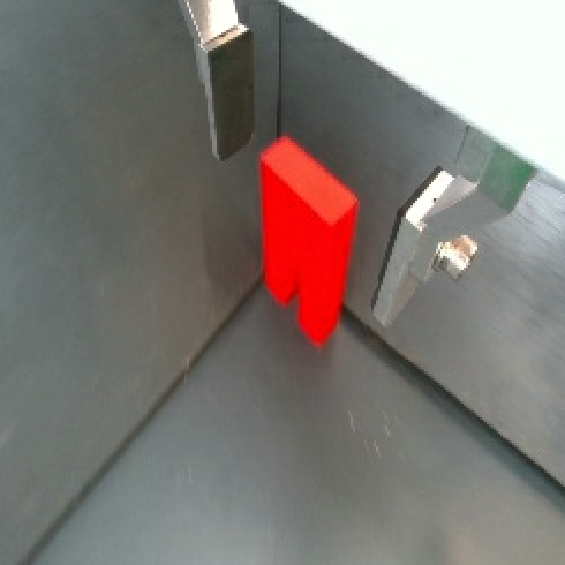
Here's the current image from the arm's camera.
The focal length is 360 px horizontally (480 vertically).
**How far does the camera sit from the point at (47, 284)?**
Roughly 0.213 m

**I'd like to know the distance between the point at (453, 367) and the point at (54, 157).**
Roughly 0.279 m

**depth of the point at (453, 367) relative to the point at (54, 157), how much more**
Roughly 0.036 m

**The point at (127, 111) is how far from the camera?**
Roughly 0.240 m

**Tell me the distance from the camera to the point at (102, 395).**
Roughly 0.231 m

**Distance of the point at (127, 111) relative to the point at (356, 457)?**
Roughly 0.233 m

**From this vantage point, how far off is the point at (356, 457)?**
Roughly 0.244 m

